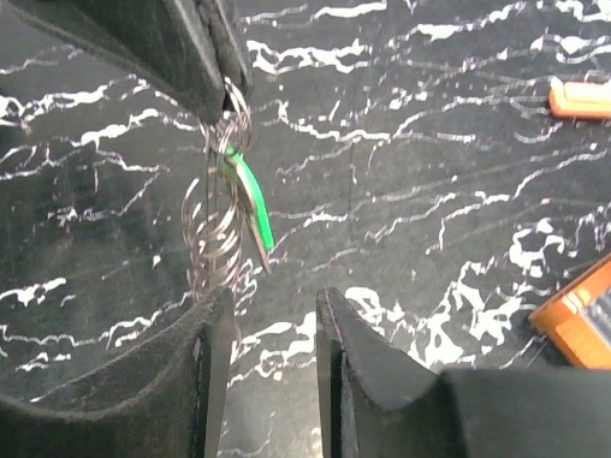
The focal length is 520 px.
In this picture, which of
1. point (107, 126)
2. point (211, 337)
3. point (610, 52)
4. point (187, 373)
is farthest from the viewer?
point (610, 52)

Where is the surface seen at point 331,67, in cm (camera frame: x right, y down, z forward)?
(1.9, -11.7, 38.1)

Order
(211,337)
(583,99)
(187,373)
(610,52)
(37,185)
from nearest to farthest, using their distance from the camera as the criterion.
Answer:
1. (187,373)
2. (211,337)
3. (37,185)
4. (583,99)
5. (610,52)

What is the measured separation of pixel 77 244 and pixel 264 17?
218 millimetres

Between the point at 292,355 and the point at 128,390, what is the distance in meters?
0.22

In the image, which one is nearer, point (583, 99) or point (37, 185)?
point (37, 185)

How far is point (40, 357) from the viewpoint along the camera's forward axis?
27.7 centimetres

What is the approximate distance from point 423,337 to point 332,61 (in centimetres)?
20.8

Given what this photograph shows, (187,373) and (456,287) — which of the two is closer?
(187,373)

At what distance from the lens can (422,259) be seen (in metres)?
0.32

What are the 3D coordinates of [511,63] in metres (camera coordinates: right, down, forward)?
(0.158, -0.127, 0.401)

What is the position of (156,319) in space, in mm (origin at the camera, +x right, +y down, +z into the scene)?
(-84, 51, 291)

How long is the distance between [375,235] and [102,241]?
0.17 meters

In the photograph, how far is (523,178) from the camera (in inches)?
14.04

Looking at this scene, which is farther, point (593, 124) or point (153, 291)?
point (593, 124)

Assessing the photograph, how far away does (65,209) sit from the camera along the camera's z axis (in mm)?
314

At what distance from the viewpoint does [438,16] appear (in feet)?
1.36

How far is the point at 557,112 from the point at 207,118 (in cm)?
32.2

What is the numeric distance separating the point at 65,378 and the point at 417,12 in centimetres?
35.9

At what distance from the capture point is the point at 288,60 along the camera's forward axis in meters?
0.38

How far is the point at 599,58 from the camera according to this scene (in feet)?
1.35

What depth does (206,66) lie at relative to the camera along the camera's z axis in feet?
0.42

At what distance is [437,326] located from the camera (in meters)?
0.31
